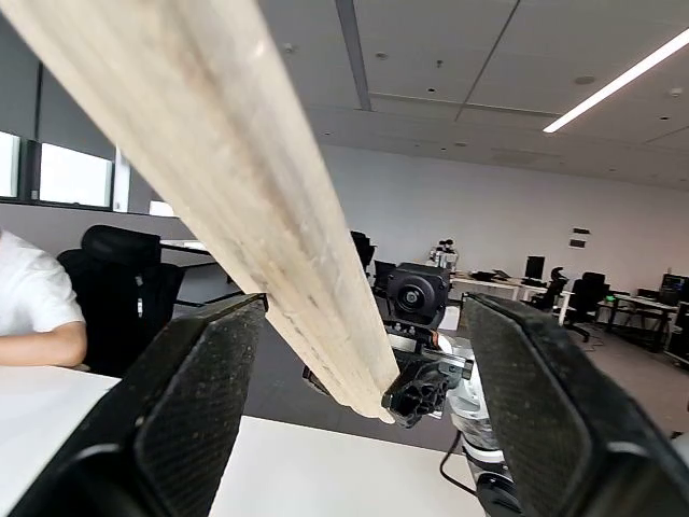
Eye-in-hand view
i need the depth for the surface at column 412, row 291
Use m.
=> 0.275 metres
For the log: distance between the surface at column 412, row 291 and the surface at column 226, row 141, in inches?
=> 8.8 inches
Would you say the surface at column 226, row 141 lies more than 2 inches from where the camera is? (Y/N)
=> Y
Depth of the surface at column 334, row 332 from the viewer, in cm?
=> 12.1 centimetres
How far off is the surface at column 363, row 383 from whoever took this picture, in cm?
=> 17.4 centimetres
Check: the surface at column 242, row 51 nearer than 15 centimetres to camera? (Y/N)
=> Y
